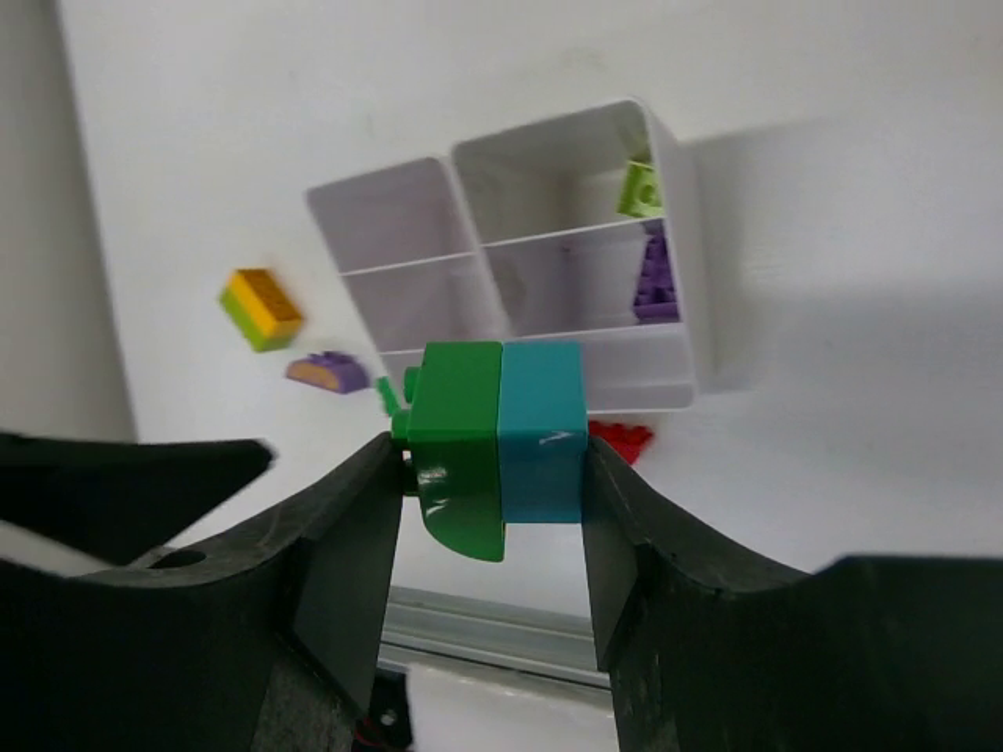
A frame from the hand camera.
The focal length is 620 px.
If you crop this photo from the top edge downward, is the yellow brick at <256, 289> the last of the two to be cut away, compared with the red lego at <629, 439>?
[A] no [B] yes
A
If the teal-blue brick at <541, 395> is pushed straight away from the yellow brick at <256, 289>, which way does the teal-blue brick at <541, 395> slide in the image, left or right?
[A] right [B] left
A
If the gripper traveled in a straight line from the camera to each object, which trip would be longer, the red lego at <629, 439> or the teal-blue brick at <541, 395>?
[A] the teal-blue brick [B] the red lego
B
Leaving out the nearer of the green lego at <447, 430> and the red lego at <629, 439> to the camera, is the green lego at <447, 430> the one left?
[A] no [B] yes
A
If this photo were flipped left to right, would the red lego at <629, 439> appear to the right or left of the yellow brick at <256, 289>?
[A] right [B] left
B
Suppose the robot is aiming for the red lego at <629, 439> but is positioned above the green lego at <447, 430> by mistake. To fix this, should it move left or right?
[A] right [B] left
A
